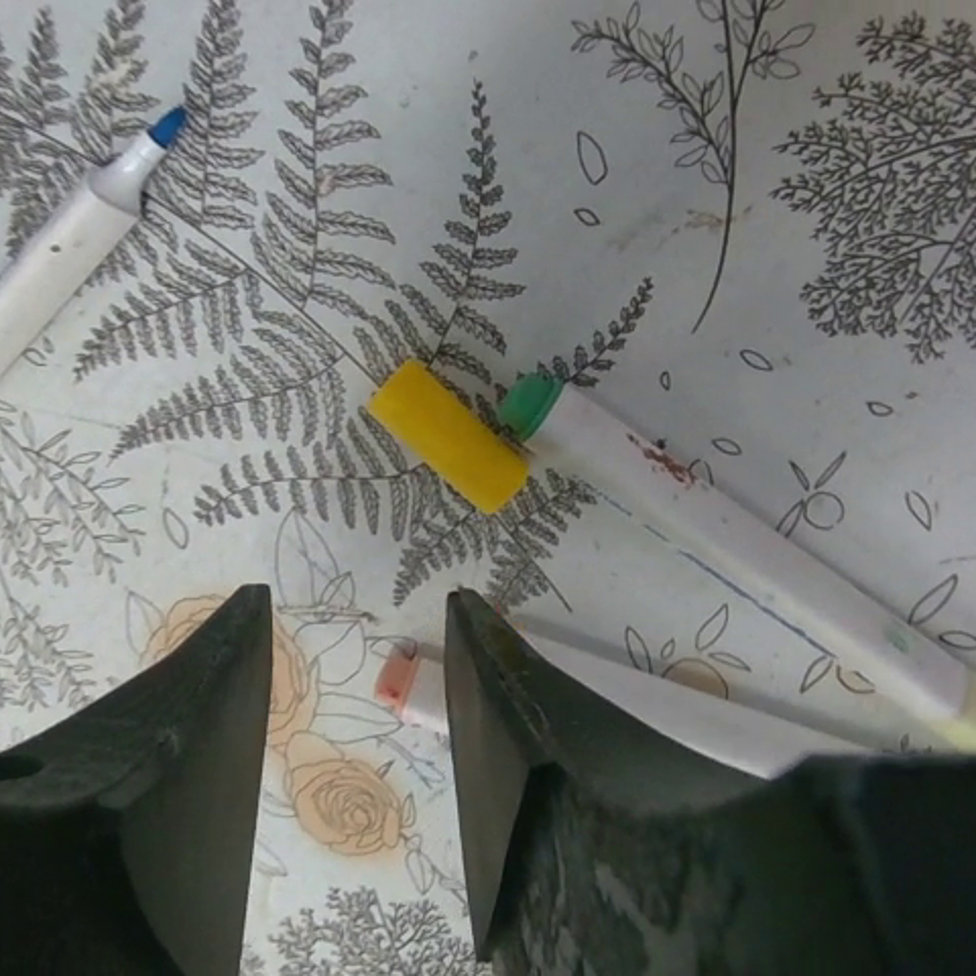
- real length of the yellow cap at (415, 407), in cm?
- ~3.1 cm
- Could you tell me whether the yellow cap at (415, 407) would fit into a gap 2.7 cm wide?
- yes
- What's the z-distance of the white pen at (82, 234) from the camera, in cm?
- ~16.1 cm
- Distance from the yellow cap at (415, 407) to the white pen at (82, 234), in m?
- ~0.069 m
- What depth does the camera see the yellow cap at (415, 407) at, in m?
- ~0.159 m
